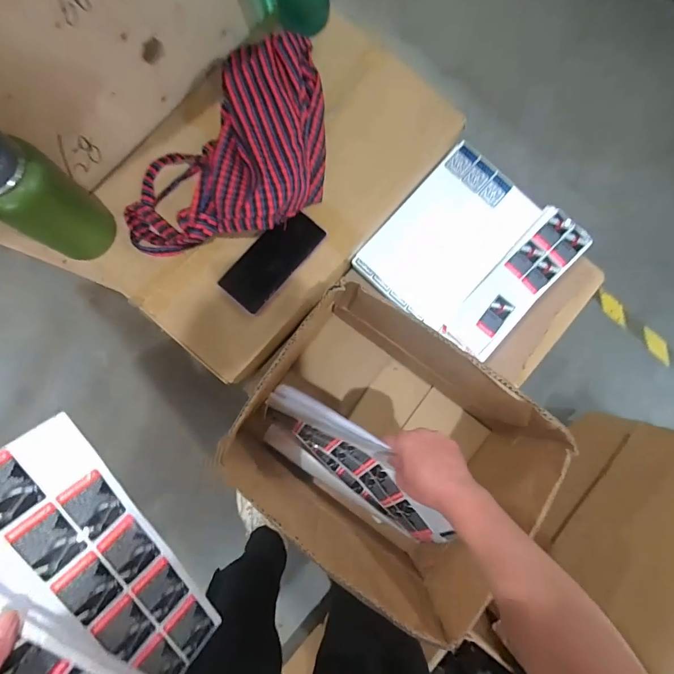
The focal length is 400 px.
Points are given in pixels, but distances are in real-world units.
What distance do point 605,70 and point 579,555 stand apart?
162.8 centimetres

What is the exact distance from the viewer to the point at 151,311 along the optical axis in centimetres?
57.0

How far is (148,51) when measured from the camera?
517 millimetres

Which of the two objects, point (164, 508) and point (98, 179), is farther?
point (164, 508)

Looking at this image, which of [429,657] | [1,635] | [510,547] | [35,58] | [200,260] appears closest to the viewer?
[1,635]

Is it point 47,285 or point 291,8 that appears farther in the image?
point 47,285

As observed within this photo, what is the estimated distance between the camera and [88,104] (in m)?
0.508

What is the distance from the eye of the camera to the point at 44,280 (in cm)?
115.2

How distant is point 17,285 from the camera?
1149mm

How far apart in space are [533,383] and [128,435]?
1.175 m

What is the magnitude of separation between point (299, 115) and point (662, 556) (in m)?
0.888

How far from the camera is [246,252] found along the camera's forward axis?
0.591 m

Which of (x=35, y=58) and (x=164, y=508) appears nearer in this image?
(x=35, y=58)

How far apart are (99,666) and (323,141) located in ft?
2.067

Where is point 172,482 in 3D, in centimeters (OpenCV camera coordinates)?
(-45.5, 40.2, 110.4)

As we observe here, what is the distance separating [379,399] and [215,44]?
597 mm

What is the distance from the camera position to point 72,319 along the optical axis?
112.1cm

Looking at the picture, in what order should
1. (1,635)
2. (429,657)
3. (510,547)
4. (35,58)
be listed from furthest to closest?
1. (429,657)
2. (35,58)
3. (510,547)
4. (1,635)

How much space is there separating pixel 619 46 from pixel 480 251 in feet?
4.437

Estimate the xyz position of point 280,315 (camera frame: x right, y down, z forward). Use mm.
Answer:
(-83, -31, 585)

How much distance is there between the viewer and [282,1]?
0.620 meters

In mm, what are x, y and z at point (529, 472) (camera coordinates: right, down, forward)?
(231, 163, 478)

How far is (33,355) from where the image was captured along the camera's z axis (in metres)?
1.150
